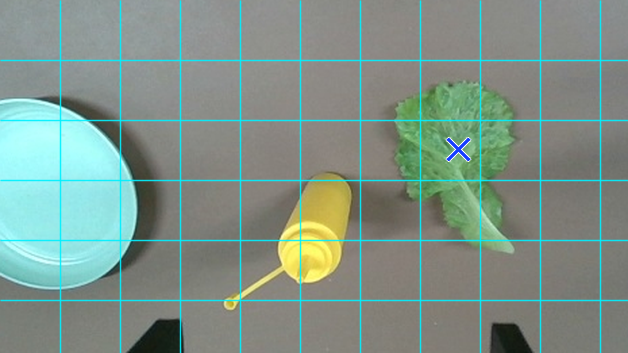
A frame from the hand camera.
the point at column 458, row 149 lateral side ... right
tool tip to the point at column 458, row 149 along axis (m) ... 0.328
